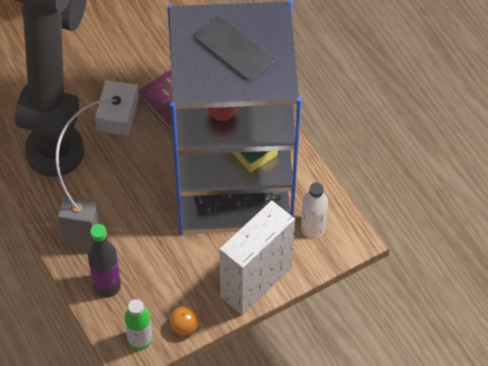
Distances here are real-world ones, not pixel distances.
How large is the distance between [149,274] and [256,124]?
1.426 feet

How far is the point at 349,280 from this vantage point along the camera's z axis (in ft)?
13.31

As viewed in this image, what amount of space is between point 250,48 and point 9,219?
1569 millimetres

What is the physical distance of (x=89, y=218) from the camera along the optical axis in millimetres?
3014

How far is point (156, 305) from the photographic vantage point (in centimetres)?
305.6

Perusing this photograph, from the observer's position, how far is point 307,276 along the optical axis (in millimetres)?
3095

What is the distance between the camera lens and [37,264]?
4079 millimetres

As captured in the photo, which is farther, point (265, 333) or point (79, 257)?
point (265, 333)

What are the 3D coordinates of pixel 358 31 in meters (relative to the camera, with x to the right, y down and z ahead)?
(0.362, -0.478, 4.536)

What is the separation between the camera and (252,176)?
3.02 metres

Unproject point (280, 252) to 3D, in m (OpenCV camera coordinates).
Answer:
(0.075, 0.145, 2.985)

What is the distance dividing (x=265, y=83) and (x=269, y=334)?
1.35 m

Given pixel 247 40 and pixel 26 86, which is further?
pixel 26 86

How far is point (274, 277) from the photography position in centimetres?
305.3

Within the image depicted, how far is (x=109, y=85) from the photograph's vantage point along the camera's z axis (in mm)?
3299

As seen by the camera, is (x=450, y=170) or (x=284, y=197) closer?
(x=284, y=197)

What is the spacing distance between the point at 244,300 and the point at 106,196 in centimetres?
42.9

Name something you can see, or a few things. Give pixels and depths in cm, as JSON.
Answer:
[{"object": "box", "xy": [256, 258], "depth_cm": 289.4}]
